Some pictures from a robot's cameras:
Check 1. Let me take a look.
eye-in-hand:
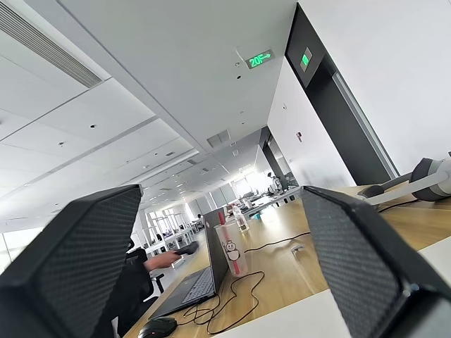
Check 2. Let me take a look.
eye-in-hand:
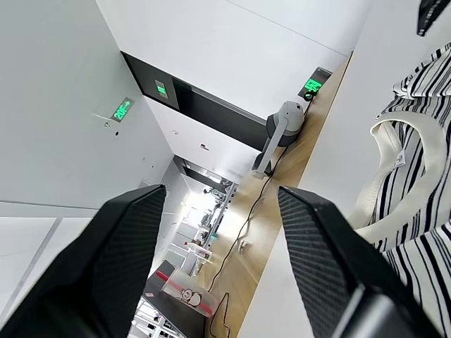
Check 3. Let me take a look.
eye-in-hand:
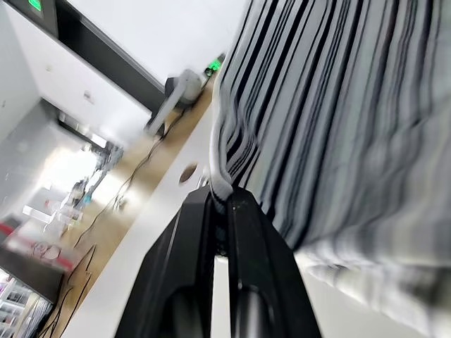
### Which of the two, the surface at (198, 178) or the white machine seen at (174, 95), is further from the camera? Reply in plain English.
From the camera's viewpoint, the farther of the surface at (198, 178) and the white machine seen at (174, 95) is the white machine seen at (174, 95).

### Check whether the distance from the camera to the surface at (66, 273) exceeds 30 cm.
yes

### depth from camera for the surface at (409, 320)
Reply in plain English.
The depth of the surface at (409, 320) is 8.8 cm.

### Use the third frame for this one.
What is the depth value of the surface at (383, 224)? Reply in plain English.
The estimated depth of the surface at (383, 224) from the camera is 10.7 cm.

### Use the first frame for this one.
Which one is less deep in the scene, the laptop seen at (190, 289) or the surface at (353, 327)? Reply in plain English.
Out of the laptop seen at (190, 289) and the surface at (353, 327), closest to the camera is the surface at (353, 327).

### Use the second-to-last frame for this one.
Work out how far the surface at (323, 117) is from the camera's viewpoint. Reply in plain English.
The surface at (323, 117) is at a depth of 52.4 cm.

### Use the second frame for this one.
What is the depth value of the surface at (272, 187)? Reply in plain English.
Relative to the camera, the surface at (272, 187) sits at a depth of 68.8 cm.

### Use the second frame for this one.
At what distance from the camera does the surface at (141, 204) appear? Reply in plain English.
Measured from the camera, the surface at (141, 204) is 7.9 cm away.

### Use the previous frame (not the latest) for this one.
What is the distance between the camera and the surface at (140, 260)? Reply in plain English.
Looking through the camera, the surface at (140, 260) is about 7.8 cm away.

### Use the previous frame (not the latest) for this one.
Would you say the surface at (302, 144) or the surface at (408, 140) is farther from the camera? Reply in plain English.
Measured from the camera, the farther of the surface at (302, 144) and the surface at (408, 140) is the surface at (302, 144).

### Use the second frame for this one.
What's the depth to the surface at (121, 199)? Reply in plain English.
Along the camera's viewing axis, the surface at (121, 199) is 7.6 cm out.

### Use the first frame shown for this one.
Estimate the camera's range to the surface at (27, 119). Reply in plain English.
The surface at (27, 119) is at a depth of 206.9 cm.

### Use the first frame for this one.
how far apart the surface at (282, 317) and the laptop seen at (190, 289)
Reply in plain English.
The straight-line distance between the surface at (282, 317) and the laptop seen at (190, 289) is 45.0 cm.

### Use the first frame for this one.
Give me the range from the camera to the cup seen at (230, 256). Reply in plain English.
The camera's distance to the cup seen at (230, 256) comes out to 69.6 cm.

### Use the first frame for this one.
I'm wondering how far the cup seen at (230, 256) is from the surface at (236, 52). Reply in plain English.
The vector from the surface at (236, 52) to the cup seen at (230, 256) has a length of 243.9 cm.

